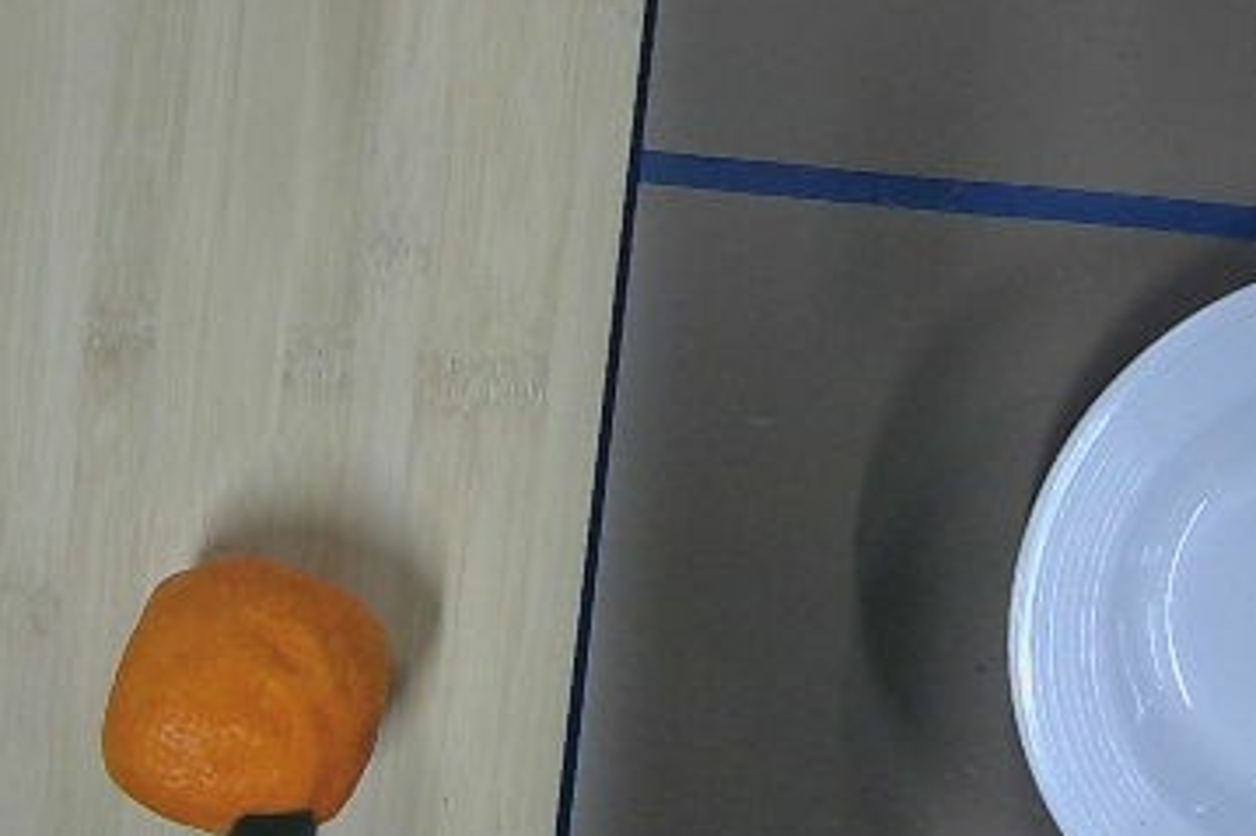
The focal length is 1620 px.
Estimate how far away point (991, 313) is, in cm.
50.0
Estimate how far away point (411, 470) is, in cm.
48.2
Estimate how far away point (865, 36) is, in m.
0.488
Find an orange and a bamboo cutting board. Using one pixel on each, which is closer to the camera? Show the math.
Orange: pixel (257, 666), depth ≈ 42.5 cm
Bamboo cutting board: pixel (194, 229), depth ≈ 47.2 cm
Depths: 42.5 < 47.2
Closer: orange
